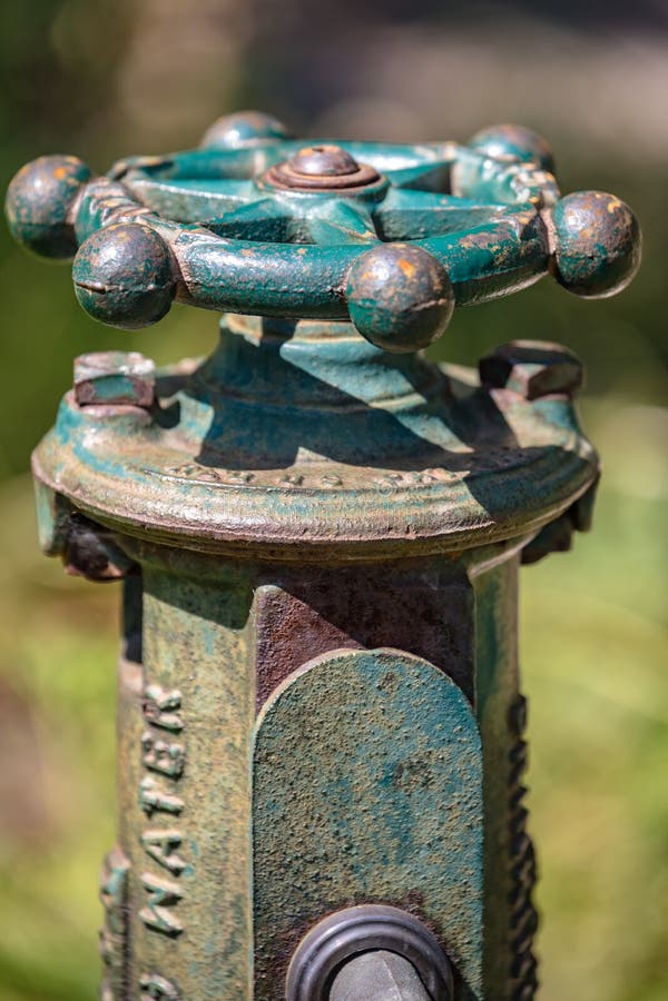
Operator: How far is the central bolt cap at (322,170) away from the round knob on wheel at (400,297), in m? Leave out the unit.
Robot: 0.096
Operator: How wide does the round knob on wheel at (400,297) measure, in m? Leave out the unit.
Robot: 0.028
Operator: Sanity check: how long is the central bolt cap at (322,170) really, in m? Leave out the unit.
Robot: 0.031
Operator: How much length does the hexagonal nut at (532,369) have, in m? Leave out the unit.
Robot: 0.031
